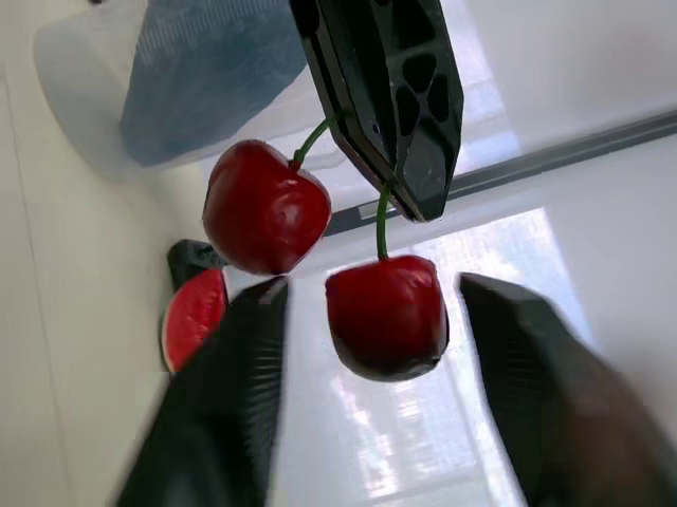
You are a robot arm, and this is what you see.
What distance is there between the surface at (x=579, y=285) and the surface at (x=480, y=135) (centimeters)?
32.7 centimetres.

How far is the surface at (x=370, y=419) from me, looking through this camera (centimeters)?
71.0 centimetres.

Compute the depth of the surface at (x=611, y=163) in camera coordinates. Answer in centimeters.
76.5 centimetres.

